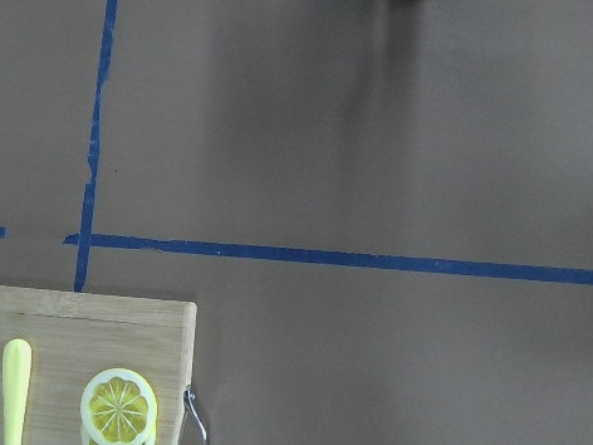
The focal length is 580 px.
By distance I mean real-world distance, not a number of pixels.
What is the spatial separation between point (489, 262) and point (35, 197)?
0.360 metres

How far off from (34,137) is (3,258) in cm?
10.4

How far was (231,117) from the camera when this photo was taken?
0.455 metres

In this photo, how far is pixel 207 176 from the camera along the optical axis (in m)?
0.453

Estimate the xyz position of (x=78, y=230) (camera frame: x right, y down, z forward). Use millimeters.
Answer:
(-177, 7, 464)

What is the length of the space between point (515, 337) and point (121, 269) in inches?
11.72

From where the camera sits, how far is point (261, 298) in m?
0.439

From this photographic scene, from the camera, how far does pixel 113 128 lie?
1.536ft

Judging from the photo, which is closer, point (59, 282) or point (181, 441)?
point (181, 441)

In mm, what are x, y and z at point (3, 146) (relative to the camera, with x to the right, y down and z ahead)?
(-249, -65, 481)

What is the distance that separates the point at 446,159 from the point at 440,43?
0.087 metres

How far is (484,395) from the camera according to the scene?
412 mm

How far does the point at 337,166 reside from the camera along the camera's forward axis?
1.443ft

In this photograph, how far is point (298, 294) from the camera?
0.435 m

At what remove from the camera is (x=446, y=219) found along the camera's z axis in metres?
0.426

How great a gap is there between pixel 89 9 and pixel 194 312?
270 mm

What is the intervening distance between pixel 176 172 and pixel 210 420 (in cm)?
19.2

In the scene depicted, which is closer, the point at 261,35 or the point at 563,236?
the point at 563,236

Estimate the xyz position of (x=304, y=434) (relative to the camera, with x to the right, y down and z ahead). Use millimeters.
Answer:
(6, 154, 425)

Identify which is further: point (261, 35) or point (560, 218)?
point (261, 35)

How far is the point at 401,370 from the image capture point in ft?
1.379
